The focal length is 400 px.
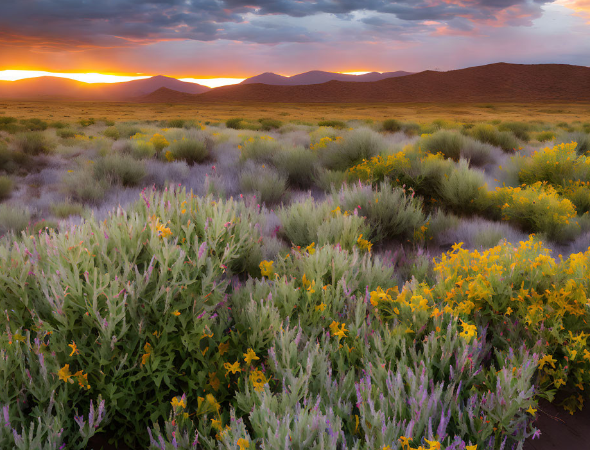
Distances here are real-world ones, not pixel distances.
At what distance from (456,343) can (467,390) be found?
252mm

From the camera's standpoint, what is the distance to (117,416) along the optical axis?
223 centimetres

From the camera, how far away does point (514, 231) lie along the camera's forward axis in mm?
5396

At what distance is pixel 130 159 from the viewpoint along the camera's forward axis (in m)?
8.39

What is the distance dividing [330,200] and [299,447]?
13.2 ft

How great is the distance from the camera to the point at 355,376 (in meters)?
2.47

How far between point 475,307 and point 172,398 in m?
2.10

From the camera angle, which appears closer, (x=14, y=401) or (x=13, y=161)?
(x=14, y=401)

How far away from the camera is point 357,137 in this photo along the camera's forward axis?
897 centimetres

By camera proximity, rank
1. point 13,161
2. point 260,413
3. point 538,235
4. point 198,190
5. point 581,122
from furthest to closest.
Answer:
1. point 581,122
2. point 13,161
3. point 198,190
4. point 538,235
5. point 260,413

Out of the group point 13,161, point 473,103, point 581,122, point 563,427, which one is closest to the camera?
point 563,427

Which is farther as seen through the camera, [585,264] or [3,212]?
[3,212]

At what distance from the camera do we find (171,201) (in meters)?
3.53

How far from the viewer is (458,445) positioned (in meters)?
1.90

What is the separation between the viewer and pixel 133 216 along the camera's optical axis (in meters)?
2.77

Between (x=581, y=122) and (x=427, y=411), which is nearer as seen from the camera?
(x=427, y=411)

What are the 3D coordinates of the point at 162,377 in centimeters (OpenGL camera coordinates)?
(-73, -84, -224)

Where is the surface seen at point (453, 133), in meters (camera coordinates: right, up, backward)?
(4.12, 2.41, -10.61)

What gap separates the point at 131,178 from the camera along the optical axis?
8063 millimetres

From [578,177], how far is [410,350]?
685 centimetres

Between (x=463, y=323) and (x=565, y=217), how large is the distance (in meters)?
3.82

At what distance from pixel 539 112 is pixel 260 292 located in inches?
2001

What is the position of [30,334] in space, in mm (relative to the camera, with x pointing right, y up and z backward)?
(-1585, -655, -2375)
